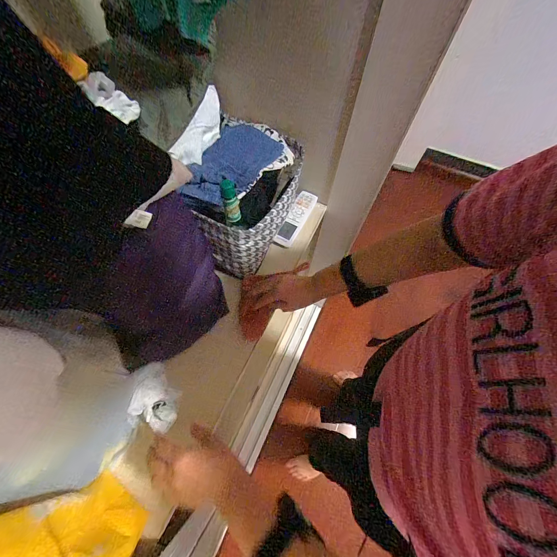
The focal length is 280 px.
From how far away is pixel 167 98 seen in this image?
1.616ft

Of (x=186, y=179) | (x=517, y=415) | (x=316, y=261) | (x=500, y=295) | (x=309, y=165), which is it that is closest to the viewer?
(x=517, y=415)

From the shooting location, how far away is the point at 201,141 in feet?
1.878

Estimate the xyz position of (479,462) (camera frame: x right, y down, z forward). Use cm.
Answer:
(14.4, 13.2, 19.8)

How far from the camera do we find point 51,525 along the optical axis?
0.286 m

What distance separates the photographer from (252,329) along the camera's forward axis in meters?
0.562

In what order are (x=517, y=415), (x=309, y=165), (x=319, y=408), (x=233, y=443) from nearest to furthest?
1. (x=517, y=415)
2. (x=309, y=165)
3. (x=233, y=443)
4. (x=319, y=408)

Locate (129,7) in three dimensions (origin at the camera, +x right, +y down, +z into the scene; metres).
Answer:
(-0.224, -0.410, 0.416)

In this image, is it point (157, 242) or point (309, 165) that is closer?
point (157, 242)

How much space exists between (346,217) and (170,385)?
1.845ft

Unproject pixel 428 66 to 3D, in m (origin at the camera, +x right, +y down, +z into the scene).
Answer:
(0.203, -0.288, 0.374)

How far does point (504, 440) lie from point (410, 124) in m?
0.482

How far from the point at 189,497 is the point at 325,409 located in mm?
964

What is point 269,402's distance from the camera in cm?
115.2

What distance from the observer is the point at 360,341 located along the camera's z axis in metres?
1.232

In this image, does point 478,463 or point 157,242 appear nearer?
point 478,463

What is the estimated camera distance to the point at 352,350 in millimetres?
1237

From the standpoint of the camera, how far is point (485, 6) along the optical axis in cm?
31.0

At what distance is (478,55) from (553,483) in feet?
1.594

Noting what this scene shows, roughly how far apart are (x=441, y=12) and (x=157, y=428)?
2.181 feet

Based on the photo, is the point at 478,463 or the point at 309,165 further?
the point at 309,165

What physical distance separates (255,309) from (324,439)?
86.5 centimetres

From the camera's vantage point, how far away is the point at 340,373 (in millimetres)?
1231
